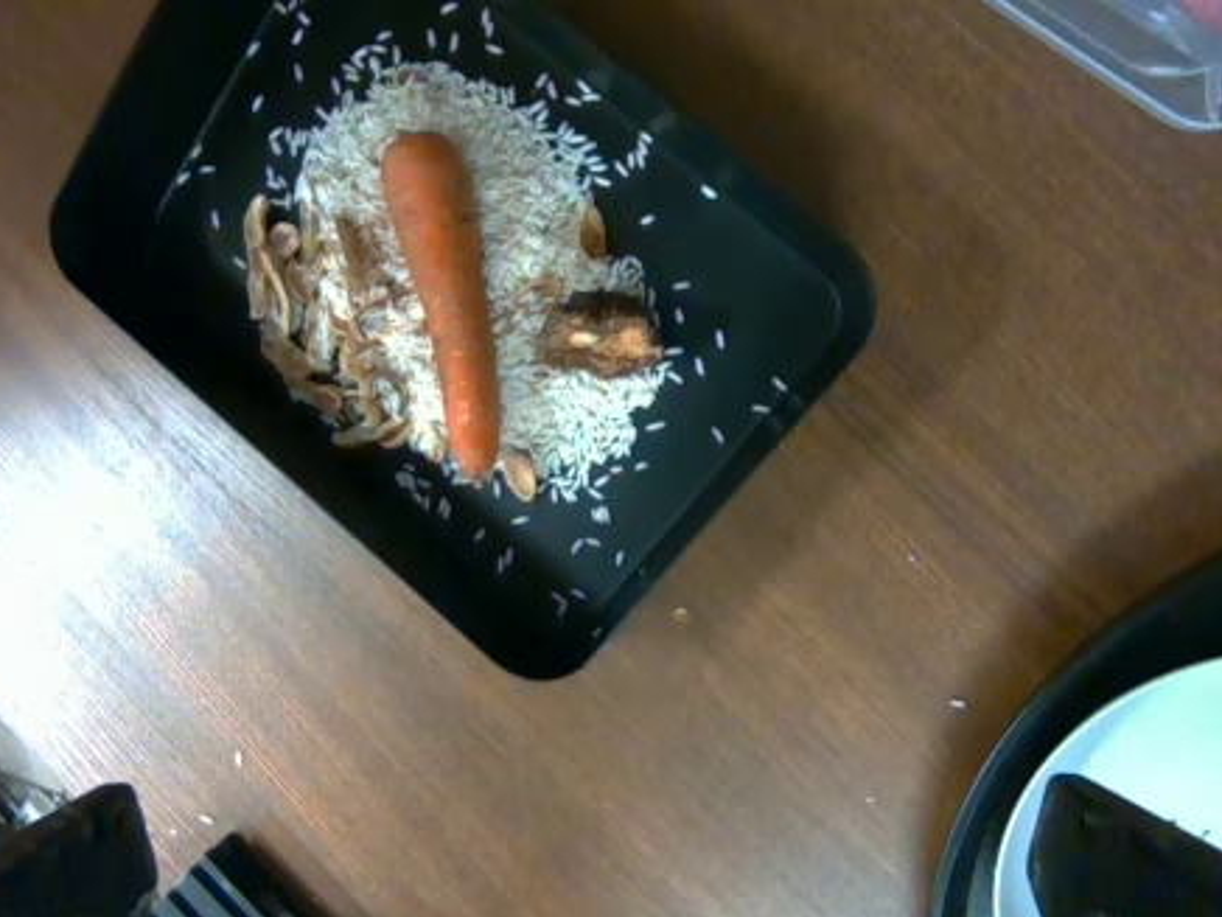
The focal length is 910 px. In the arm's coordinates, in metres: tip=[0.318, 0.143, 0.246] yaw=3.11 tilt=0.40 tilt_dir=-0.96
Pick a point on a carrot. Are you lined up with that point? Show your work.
Carrot: at (424, 178)
Going straight down, the gripper lands at: (765, 507)
Offset right in the image ≈ -0.120 m
Offset up in the image ≈ 0.116 m
Image right, in the arm's axes = (cos(yaw), sin(yaw)) = (cos(3.11), sin(3.11)) = (-1.000, 0.032)
Image up, in the arm's axes = (-sin(yaw), cos(yaw)) = (-0.032, -1.000)
Move = offset right × image right + offset up × image up = -0.120 × (-1.000, 0.032) + 0.116 × (-0.032, -1.000) = (0.116, -0.120) m
Target = tip + move = (0.318, 0.143) + (0.116, -0.120) = (0.434, 0.023) m
Distance to move = √(0.116² + (-0.120)²) = 0.167 m
Lined up (within 0.02 m)? 0.167 ≥ 0.02, so no
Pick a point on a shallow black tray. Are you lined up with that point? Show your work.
Shallow black tray: at (177, 158)
Going straight down, the gripper lands at: (765, 507)
Offset right in the image ≈ -0.241 m
Offset up in the image ≈ 0.135 m
Image right, in the arm's axes = (cos(yaw), sin(yaw)) = (cos(3.11), sin(3.11)) = (-1.000, 0.032)
Image up, in the arm's axes = (-sin(yaw), cos(yaw)) = (-0.032, -1.000)
Move = offset right × image right + offset up × image up = -0.241 × (-1.000, 0.032) + 0.135 × (-0.032, -1.000) = (0.237, -0.143) m
Target = tip + move = (0.318, 0.143) + (0.237, -0.143) = (0.555, 0.000) m
Distance to move = √(0.237² + (-0.143)²) = 0.277 m
Lined up (within 0.02 m)? 0.277 ≥ 0.02, so no
